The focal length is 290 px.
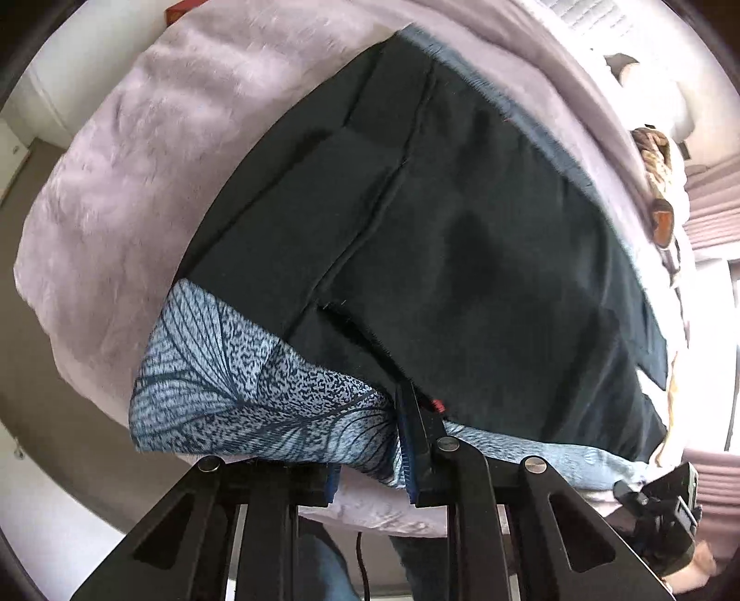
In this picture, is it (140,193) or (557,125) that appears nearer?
(140,193)

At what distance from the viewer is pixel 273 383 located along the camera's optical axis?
0.292ft

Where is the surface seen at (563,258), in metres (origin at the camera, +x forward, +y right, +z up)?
(0.160, 0.131, 0.036)

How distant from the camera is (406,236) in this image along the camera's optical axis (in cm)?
11.8

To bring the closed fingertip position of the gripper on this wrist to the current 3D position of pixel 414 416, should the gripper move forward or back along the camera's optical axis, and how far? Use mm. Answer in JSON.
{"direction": "back", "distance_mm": 39}

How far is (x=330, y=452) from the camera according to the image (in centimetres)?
8.3

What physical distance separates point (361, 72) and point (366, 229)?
10.8 cm

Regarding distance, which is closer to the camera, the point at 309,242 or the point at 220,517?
the point at 220,517

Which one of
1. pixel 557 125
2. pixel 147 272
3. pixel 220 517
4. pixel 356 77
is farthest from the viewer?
pixel 557 125

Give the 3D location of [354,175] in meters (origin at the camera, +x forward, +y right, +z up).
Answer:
(0.112, -0.007, 0.058)

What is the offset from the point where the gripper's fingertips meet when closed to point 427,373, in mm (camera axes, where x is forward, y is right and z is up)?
(-16, 24, 9)

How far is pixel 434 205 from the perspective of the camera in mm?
126

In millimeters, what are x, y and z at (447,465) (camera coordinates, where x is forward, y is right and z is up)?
(70, 22, -43)

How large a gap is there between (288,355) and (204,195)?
0.245 ft

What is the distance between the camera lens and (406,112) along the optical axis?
0.129 meters

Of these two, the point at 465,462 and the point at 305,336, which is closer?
the point at 465,462

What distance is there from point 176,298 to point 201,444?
0.049m

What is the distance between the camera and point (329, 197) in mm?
107

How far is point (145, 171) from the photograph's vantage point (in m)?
0.086

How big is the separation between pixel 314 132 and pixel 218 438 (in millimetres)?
128

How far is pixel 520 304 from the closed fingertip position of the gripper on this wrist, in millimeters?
89

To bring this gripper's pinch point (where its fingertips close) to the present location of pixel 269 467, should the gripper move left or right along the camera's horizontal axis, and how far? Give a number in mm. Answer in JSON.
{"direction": "left", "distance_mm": 30}

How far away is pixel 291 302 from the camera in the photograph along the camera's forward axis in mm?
96

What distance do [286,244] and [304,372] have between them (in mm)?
46

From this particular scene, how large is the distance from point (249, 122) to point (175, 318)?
9.5 centimetres

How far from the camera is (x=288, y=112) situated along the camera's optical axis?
0.104 meters

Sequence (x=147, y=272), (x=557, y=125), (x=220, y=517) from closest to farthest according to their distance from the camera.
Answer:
(x=220, y=517) → (x=147, y=272) → (x=557, y=125)
